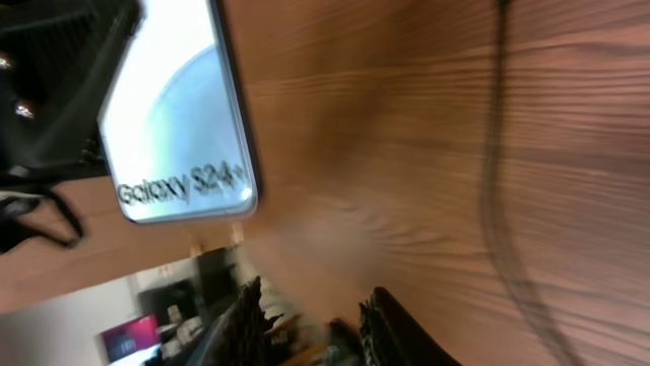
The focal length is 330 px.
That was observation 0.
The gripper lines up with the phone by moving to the left.
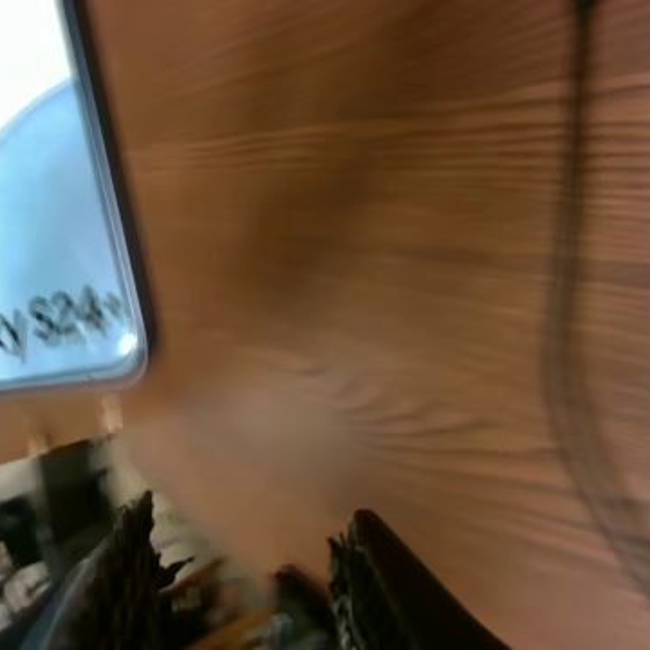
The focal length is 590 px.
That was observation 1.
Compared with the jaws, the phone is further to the left in the image.
